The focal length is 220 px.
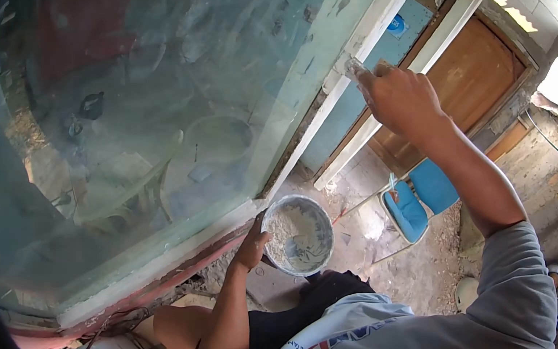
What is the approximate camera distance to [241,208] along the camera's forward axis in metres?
0.620

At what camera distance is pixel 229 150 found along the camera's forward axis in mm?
1665

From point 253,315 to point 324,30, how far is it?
626mm

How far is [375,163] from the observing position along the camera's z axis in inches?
81.63

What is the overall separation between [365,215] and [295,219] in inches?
52.14

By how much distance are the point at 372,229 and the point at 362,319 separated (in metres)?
1.434

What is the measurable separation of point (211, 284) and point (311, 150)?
41.64 inches

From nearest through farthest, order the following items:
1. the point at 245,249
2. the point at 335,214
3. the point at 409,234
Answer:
the point at 245,249, the point at 409,234, the point at 335,214

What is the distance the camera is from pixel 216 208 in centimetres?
59.4

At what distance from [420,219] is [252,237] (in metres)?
1.375

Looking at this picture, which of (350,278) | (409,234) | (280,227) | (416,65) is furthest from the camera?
(409,234)

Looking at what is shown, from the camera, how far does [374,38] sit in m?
0.285

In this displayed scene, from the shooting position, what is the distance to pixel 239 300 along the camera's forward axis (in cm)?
40.1

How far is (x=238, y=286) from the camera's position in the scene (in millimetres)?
421

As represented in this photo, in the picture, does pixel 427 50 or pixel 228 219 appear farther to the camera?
pixel 427 50

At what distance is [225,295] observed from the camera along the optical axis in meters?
0.398

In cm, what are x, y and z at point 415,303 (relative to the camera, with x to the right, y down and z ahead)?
(108.3, 111.2, 136.4)

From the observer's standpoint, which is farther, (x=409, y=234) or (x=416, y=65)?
(x=409, y=234)

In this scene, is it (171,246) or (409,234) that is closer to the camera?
(171,246)

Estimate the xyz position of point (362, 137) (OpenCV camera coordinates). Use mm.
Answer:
(484, -214, 1227)

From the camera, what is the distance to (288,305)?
713mm

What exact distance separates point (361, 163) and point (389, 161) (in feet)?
1.349

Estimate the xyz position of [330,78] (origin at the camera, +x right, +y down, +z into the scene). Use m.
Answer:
(0.086, -0.164, 0.348)
